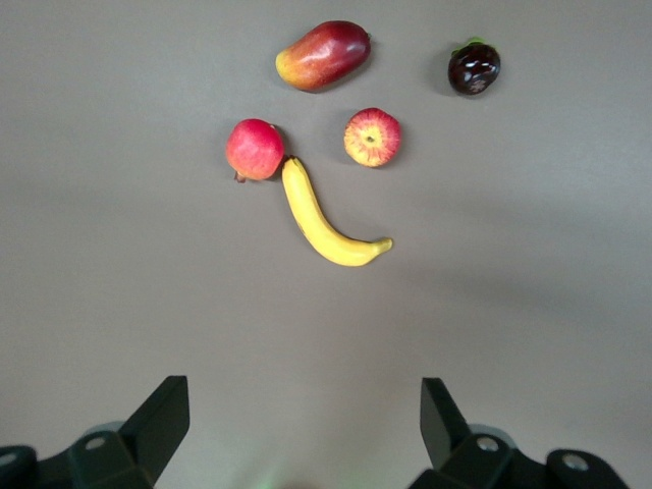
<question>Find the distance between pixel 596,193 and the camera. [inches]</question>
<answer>21.0 in.</answer>
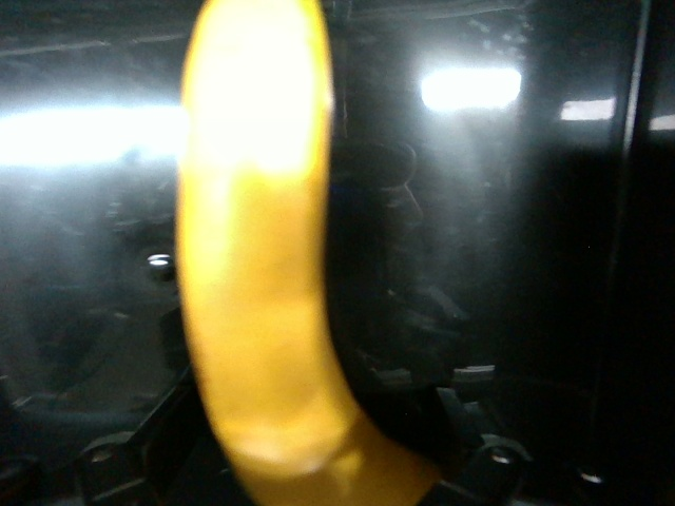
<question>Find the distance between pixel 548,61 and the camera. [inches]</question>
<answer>4.8 in.</answer>
